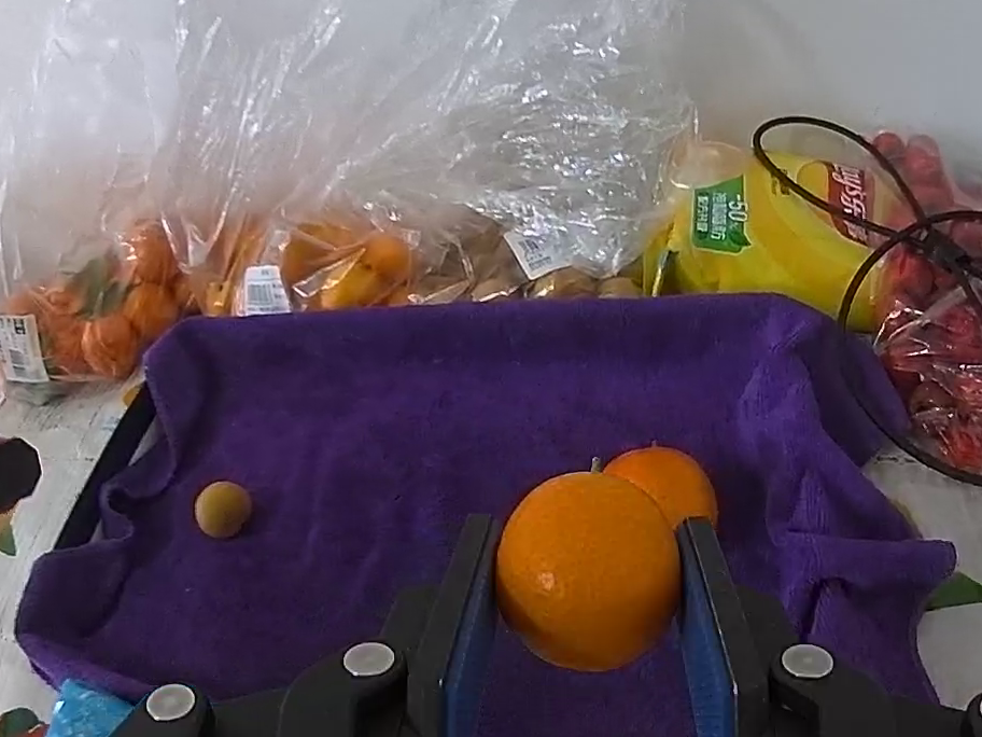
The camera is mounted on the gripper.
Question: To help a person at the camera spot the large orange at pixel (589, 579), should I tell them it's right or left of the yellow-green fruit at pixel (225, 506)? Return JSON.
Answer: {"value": "right"}

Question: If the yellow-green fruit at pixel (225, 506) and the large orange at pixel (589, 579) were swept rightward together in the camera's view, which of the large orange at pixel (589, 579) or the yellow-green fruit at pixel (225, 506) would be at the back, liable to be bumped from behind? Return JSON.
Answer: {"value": "the yellow-green fruit"}

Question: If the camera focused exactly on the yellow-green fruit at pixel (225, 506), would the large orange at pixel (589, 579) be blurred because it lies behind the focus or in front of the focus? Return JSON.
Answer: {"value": "in front of the focus"}

